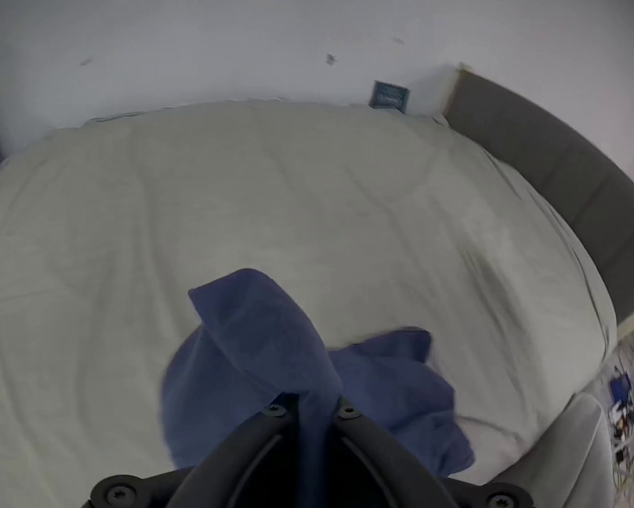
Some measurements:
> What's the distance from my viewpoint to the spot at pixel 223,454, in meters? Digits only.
0.055
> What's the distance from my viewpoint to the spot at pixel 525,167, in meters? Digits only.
0.664
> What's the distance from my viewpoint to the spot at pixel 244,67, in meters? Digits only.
0.811
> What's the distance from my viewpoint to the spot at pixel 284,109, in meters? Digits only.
0.768
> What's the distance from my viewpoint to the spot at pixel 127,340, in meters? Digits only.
0.214
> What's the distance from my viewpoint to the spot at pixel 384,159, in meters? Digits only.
0.574
